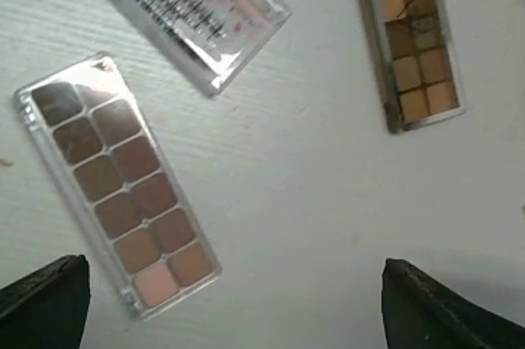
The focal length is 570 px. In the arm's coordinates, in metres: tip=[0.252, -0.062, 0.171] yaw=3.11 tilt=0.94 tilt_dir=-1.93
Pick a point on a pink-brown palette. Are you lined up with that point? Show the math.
Pink-brown palette: at (119, 184)
Going straight down, the gripper lands at: (123, 235)
Error right in the image: about -0.002 m
Error up in the image: about 0.026 m
Image right, in the arm's axes = (cos(yaw), sin(yaw)) = (cos(3.11), sin(3.11)) = (-1.000, 0.032)
Image up, in the arm's axes = (-sin(yaw), cos(yaw)) = (-0.032, -1.000)
Move = error right * image right + error up * image up = -0.002 * (-1.000, 0.032) + 0.026 * (-0.032, -1.000) = (0.001, -0.026) m
Target = tip + move = (0.252, -0.062) + (0.001, -0.026) = (0.253, -0.088) m
Distance to move = sqrt(0.001^2 + (-0.026)^2) = 0.026 m
Lined up (within 0.02 m)? 0.026 >= 0.02, so no
